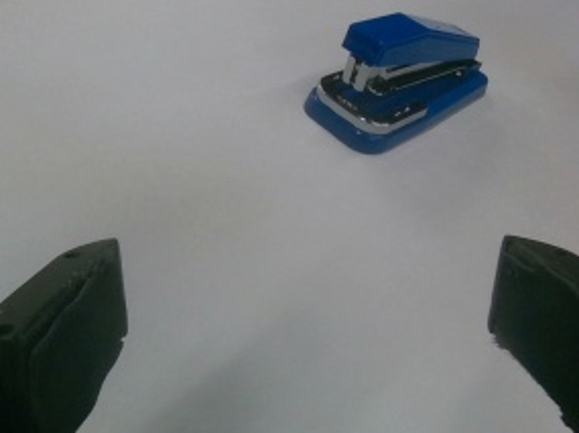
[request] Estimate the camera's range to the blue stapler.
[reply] 251 millimeters
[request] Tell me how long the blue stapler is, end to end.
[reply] 105 millimeters
